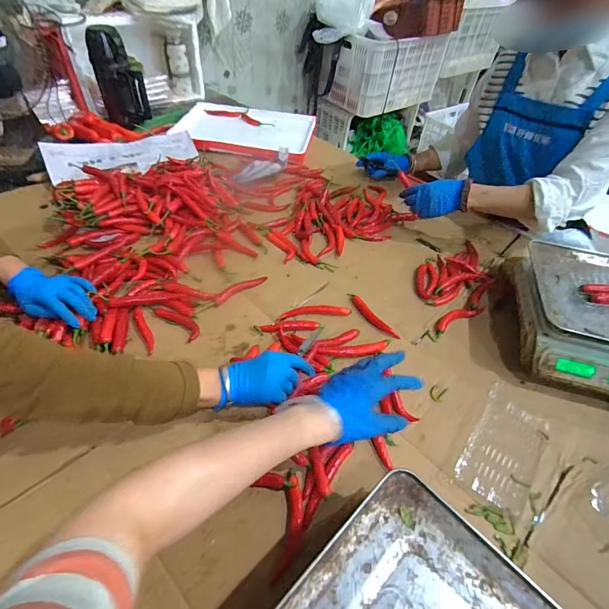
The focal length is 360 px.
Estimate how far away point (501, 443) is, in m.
0.516
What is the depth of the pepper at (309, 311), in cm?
69.0
